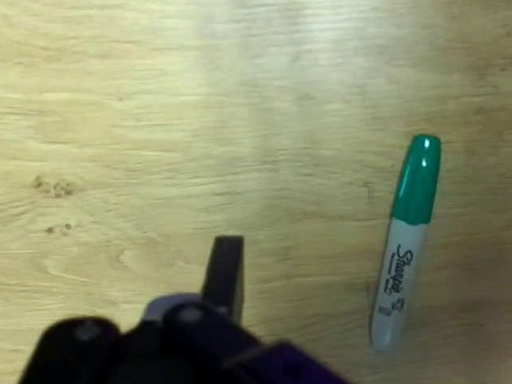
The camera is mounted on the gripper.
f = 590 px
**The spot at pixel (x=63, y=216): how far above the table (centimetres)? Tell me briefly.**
The spot at pixel (x=63, y=216) is 0.0 cm above the table.

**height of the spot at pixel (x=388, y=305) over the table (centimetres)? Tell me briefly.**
Measured up from the table, the spot at pixel (x=388, y=305) is at 1.5 cm.

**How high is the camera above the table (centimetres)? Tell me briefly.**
The camera is 35.2 cm above the table.

